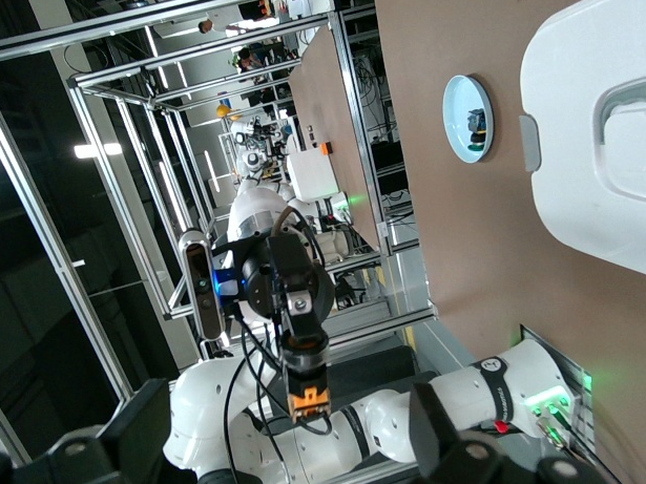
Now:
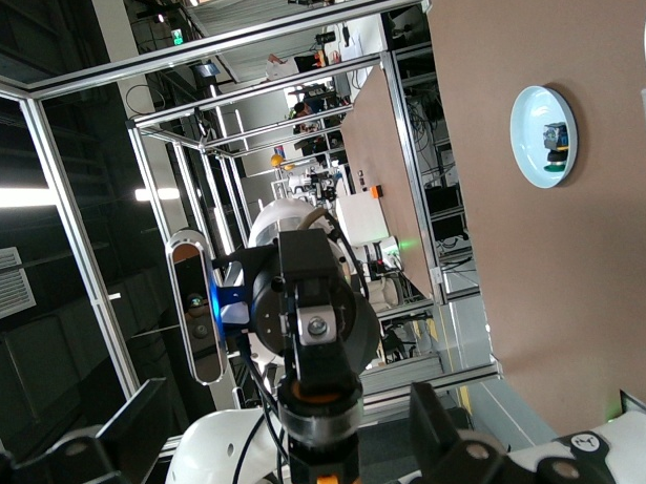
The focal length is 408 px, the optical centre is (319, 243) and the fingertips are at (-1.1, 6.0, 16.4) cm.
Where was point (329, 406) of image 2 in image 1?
[310, 349]
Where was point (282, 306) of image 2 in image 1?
[267, 284]
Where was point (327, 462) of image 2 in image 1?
[310, 379]
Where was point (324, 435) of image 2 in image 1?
[307, 365]
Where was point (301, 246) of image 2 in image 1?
[286, 250]
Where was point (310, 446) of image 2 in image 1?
[300, 371]
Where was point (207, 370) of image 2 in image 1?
[211, 331]
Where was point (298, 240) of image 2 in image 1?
[283, 246]
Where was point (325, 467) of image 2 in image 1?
[309, 382]
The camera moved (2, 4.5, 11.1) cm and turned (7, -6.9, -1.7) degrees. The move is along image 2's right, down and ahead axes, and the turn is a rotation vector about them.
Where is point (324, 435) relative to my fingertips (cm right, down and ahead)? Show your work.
Same point in image 1: (307, 365)
Lens distortion: small
With the camera's turn undone = (307, 365) rotated by (-7, 6.9, 1.7) degrees = (352, 423)
Shift in x = 352 − 324 = 28 px
Pixels from centre = 352 − 319 = 33 px
Depth = (focal length × move right − pixels from centre × move ahead) ÷ shift = (408 × 2 − 33 × 11.1) ÷ 28 = (816 − 366.3) ÷ 28 = 449.7 ÷ 28 = 16.1 cm
Right of the camera = (x − centre x) × depth ÷ focal length = (324 − 319) × 16.1 ÷ 408 = 0.2 cm
Down from the camera = (y − centre y) × depth ÷ focal length = (435 − 243) × 16.1 ÷ 408 = 7.6 cm
Offset = (right, down, depth) − fingertips = (0.2, 7.6, 16.1) − (-1.1, 6.0, 16.4) = (1.3, 1.6, -0.3) cm
If I closed now, would that point be between the fingertips? maybe
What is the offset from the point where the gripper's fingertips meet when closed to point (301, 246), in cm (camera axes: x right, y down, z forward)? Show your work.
Same point in image 1: (286, 250)
Lens distortion: small
With the camera's turn undone = (286, 250) rotated by (-7, 6.9, 1.7) degrees = (334, 300)
Shift in y = 300 − 246 = 54 px
Pixels from centre = 300 − 243 = 57 px
Depth = (focal length × move down − pixels from centre × move ahead) ÷ shift = (408 × 4.5 − 57 × 11.1) ÷ 54 = (1836 − 632.7) ÷ 54 = 1203.3 ÷ 54 = 22.3 cm
Right of the camera = (x − centre x) × depth ÷ focal length = (301 − 319) × 22.3 ÷ 408 = -1.0 cm
Down from the camera = (y − centre y) × depth ÷ focal length = (246 − 243) × 22.3 ÷ 408 = 0.2 cm
Offset = (right, down, depth) − fingertips = (-1.0, 0.2, 22.3) − (-1.1, 6.0, 16.4) = (0.1, -5.8, 5.9) cm
If I closed now, would that point be between the fingertips? no
